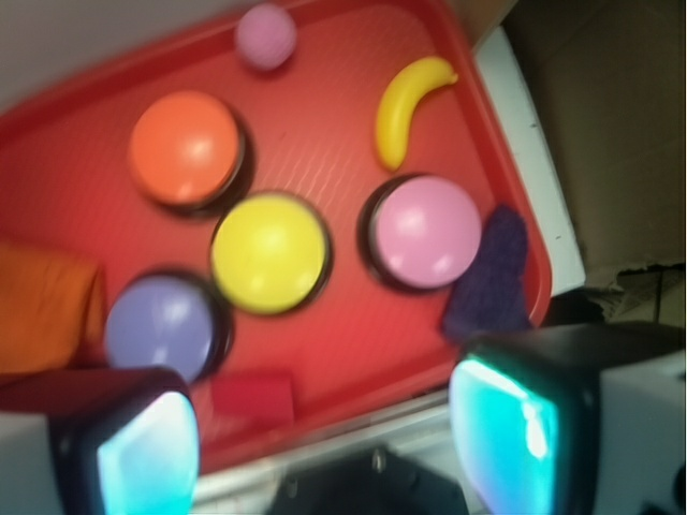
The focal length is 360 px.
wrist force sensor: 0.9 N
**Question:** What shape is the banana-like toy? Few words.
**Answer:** Curved, like a crescent

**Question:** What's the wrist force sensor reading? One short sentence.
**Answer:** The wrist force sensor reads 0.9 N.

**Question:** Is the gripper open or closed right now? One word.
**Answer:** Open

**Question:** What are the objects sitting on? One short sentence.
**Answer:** They are sitting in a red tray.

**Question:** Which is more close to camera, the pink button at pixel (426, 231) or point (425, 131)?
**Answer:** The pink button at pixel (426, 231)

